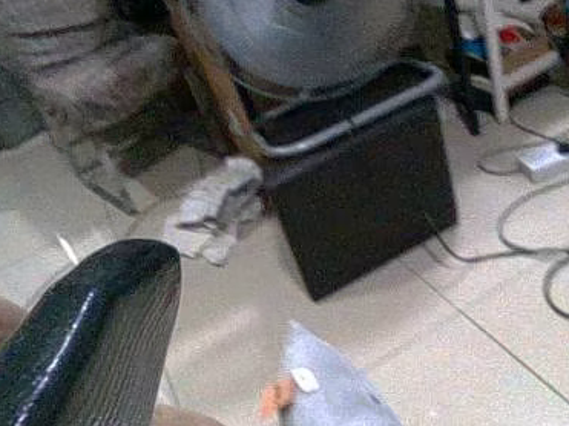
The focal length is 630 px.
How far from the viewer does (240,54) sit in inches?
44.35

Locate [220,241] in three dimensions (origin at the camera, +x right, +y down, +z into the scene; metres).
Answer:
(-0.158, 0.070, 1.564)

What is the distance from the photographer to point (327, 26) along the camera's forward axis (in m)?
1.128

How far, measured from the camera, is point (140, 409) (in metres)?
0.085

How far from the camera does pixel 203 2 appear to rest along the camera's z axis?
109.1cm

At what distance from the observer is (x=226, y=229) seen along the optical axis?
159.0cm

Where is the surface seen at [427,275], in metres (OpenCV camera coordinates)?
(0.286, 0.125, 1.242)

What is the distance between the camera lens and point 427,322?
114.0cm

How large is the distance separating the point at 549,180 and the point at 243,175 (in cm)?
73.3

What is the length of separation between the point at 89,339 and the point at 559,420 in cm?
98.5

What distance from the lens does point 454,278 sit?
3.962ft

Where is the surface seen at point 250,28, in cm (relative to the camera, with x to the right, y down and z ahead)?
(-5.9, -32.5, 110.5)

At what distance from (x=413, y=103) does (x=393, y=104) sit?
43 millimetres

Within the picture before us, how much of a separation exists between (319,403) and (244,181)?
3.207ft

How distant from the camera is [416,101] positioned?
1193 millimetres

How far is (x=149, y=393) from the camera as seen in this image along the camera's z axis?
0.302 feet
